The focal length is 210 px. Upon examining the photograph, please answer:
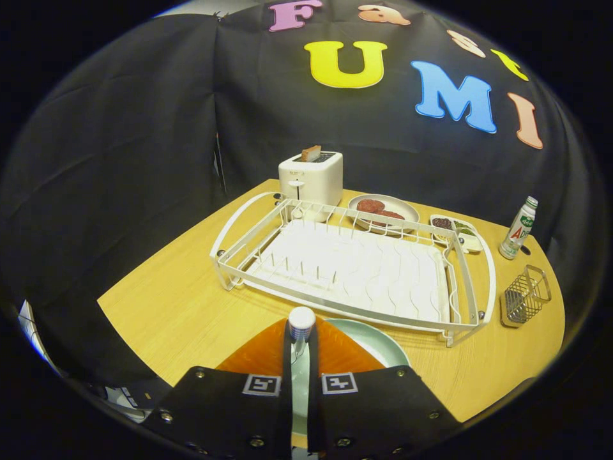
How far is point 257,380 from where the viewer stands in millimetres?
61

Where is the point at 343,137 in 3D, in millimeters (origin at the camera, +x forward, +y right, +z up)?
(719, 143, 408)

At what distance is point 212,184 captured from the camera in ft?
3.093

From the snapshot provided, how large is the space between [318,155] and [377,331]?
50.9 centimetres

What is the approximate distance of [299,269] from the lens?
0.361m

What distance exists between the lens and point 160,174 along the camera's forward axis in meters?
0.665

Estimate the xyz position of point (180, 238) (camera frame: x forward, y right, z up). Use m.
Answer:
(0.499, -0.344, -0.024)

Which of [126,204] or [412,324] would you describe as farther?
[126,204]

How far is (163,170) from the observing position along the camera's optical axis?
2.199 ft

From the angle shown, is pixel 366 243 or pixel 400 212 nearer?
pixel 366 243

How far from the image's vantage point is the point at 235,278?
34.4 cm

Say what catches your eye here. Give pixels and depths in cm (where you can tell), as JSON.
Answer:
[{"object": "spoon", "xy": [301, 322]}, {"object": "pale green plate", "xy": [380, 342], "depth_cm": 20.9}, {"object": "basket", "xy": [525, 294]}, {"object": "empty dish rack", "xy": [358, 265], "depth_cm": 36.3}]

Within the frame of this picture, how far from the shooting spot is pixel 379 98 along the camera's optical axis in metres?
0.589

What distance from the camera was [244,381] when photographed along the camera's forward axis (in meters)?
0.059

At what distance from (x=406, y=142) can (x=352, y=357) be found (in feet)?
2.611

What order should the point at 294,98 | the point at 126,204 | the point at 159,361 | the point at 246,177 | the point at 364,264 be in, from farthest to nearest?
the point at 246,177 > the point at 294,98 > the point at 126,204 > the point at 364,264 > the point at 159,361

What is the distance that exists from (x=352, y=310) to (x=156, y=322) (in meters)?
0.308

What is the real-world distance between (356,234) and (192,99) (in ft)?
3.045
